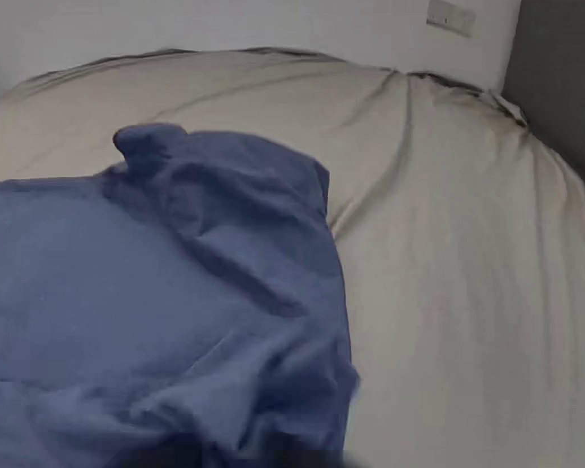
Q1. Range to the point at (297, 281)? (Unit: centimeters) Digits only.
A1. 20.3

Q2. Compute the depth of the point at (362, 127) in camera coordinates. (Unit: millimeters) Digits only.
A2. 496

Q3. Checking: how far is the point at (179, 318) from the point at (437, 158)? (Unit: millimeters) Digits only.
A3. 422

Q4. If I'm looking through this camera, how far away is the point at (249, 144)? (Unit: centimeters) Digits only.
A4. 25.3

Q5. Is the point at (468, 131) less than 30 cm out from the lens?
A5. nope

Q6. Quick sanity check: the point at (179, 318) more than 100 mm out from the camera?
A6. yep

